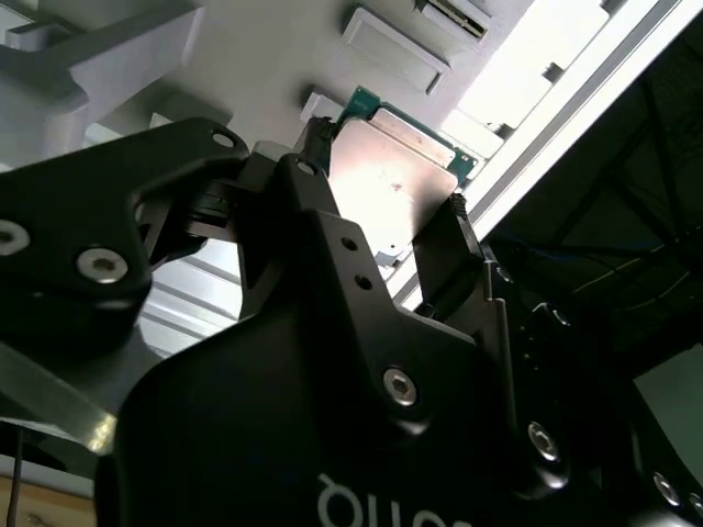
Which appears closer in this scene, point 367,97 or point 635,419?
point 635,419

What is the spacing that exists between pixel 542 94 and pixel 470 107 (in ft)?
0.133

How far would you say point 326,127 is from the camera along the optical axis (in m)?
0.138

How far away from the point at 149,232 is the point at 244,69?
0.584ft

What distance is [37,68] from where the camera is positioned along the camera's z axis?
11.9 centimetres

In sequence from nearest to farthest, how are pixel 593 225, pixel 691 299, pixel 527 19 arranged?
pixel 527 19 < pixel 593 225 < pixel 691 299

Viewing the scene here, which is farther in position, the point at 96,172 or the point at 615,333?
the point at 615,333

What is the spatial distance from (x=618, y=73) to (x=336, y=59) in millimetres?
155

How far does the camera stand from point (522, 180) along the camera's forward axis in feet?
0.918

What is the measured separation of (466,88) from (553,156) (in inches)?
2.93

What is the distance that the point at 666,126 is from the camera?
1.070m

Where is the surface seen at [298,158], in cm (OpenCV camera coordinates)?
(-1.3, -2.7, 11.3)

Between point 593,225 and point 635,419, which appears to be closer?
point 635,419

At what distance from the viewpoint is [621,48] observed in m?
0.231

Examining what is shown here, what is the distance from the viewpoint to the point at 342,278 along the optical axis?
80 mm

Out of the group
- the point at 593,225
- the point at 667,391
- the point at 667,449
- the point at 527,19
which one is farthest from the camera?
the point at 593,225

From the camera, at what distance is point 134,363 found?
65mm

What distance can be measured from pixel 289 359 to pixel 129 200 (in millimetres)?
39

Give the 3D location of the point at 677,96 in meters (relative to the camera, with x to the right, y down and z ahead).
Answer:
(0.782, -0.396, 1.026)

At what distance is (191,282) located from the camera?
34.6cm

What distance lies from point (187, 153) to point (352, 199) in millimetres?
66

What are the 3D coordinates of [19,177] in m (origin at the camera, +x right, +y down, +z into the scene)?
(-0.052, -0.013, 0.068)

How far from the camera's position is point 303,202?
0.097m
